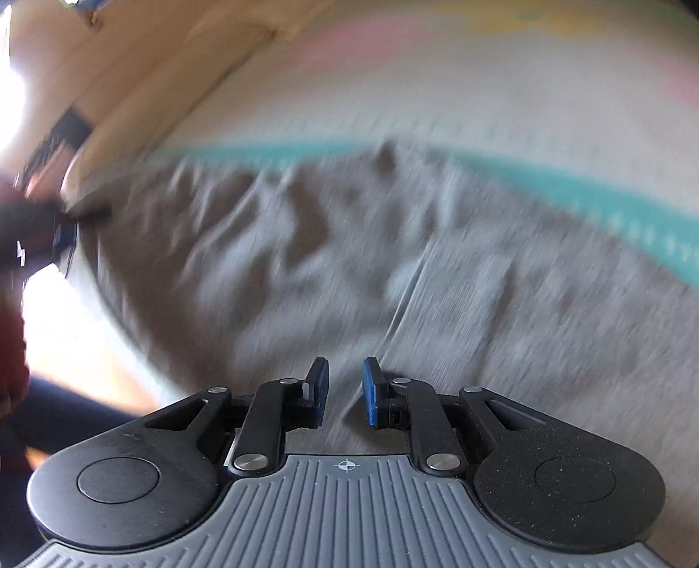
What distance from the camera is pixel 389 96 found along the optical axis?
0.320m

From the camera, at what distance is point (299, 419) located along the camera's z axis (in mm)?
95

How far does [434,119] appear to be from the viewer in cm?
27.5

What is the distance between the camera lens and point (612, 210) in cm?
16.9

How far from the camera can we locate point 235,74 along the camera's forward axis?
1.778 ft

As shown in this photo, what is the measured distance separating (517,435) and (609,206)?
0.707 ft

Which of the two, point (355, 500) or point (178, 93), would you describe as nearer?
point (355, 500)

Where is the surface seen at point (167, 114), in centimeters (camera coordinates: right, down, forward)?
(-34.2, -35.1, 48.4)

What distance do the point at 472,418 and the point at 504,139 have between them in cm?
25.7

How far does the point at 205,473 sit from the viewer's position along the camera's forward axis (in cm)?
5.1

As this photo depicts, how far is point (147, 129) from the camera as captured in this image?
1.526 ft

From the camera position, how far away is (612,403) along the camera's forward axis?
4.68 inches

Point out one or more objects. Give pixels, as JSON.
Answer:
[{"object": "blanket", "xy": [437, 240]}, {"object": "pants", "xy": [305, 261]}]

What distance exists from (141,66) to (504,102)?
79.4 cm

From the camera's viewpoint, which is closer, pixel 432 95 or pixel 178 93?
pixel 432 95

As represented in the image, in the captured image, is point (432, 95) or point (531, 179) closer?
point (531, 179)

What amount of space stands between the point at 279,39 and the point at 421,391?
32.56 inches

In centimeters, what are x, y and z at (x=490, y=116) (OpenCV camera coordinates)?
(14.1, -17.4, 25.3)
